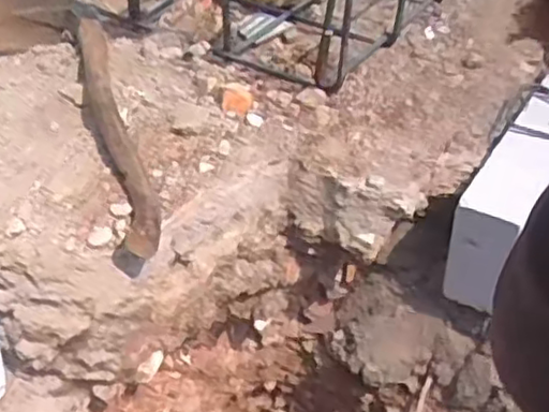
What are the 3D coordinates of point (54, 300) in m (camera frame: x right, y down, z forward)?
(-0.294, 0.126, 0.951)

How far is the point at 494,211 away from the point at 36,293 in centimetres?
65.1

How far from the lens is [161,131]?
1145 millimetres

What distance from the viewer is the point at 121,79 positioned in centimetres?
127.4

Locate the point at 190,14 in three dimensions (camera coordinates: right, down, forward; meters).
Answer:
(-0.174, -0.396, 1.473)

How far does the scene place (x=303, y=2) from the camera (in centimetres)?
152.5

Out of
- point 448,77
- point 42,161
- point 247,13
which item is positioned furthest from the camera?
point 247,13

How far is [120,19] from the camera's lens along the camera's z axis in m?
1.423

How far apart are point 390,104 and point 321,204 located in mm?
250

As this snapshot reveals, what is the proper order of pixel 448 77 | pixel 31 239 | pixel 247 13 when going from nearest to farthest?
pixel 31 239, pixel 448 77, pixel 247 13

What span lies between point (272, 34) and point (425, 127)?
1.296 feet

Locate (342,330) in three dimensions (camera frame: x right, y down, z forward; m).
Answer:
(0.120, 0.220, 1.260)

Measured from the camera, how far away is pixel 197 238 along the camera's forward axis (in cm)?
106.0

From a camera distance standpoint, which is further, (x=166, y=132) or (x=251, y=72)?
(x=251, y=72)

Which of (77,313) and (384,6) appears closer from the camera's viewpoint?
(77,313)

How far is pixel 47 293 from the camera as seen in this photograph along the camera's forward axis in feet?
3.118

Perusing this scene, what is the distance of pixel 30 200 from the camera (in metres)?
0.989

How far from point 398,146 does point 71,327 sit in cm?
57.3

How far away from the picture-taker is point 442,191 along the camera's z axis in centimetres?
112.9

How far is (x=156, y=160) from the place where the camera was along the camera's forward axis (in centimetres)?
109.0

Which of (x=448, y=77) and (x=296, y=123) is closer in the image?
(x=296, y=123)

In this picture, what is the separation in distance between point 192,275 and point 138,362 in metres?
0.147

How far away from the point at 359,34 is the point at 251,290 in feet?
1.925
